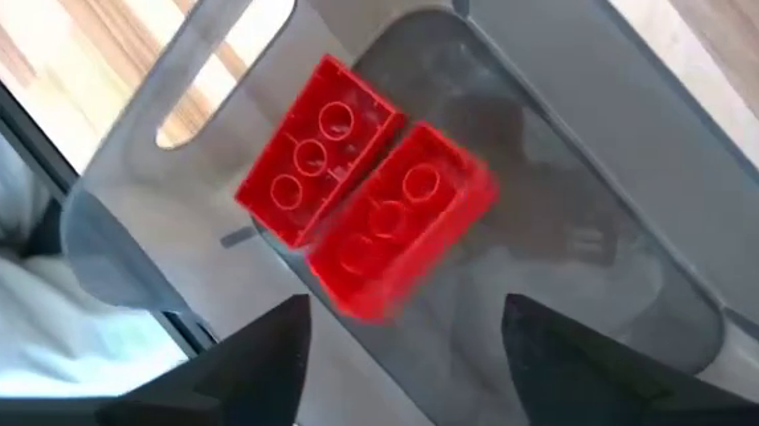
How far is the red block at (339,125) from the end of the gripper fingers? Use cm. Roughly is fine. Number only.
6
